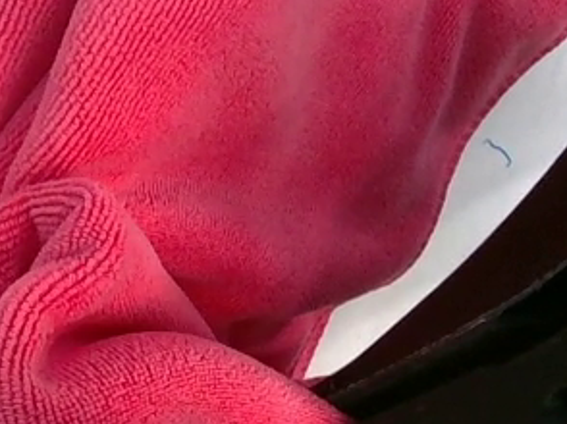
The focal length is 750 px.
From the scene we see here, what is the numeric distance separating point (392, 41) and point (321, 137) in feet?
0.09

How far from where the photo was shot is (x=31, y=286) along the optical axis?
0.359 feet

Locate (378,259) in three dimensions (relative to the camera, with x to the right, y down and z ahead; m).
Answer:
(0.025, 0.013, 0.204)

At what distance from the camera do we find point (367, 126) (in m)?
0.19

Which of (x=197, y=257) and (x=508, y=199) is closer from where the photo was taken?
(x=197, y=257)

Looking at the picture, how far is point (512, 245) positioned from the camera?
0.451ft

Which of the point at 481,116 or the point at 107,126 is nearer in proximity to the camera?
the point at 107,126

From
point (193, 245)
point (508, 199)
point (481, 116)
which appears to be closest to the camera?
point (193, 245)

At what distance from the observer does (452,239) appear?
0.28m

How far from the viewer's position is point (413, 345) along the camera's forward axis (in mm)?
147

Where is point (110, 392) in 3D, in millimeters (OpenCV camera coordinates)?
(-26, 27, 111)

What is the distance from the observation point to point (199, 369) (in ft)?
0.41

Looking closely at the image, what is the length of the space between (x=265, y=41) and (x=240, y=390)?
0.233ft

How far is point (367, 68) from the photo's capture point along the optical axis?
0.604ft

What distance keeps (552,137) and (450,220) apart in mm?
54

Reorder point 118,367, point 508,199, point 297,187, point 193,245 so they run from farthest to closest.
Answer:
point 508,199
point 297,187
point 193,245
point 118,367

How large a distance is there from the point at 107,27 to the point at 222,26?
26 millimetres

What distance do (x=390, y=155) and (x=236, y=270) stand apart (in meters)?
0.06

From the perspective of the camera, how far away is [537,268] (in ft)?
0.43

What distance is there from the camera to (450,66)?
0.655 feet

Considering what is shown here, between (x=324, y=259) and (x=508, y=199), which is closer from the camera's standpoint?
(x=324, y=259)

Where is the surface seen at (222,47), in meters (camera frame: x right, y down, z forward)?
(-0.012, -0.032, 0.150)
